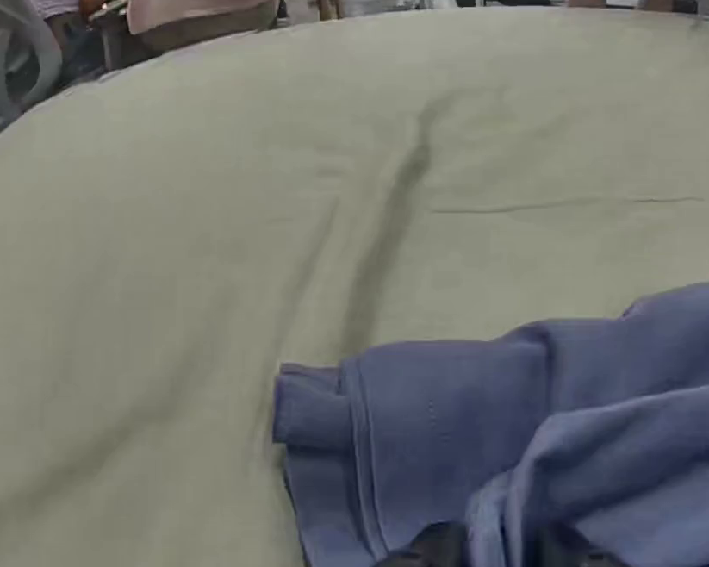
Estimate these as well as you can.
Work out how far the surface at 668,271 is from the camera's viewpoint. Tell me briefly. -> About 17.8 cm from the camera.
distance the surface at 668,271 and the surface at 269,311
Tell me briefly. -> That's roughly 17.0 cm.
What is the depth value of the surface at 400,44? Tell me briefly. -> I'd say 60.1 cm.
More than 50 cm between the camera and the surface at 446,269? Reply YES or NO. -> NO
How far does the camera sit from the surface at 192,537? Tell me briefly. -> Its depth is about 13.1 cm.
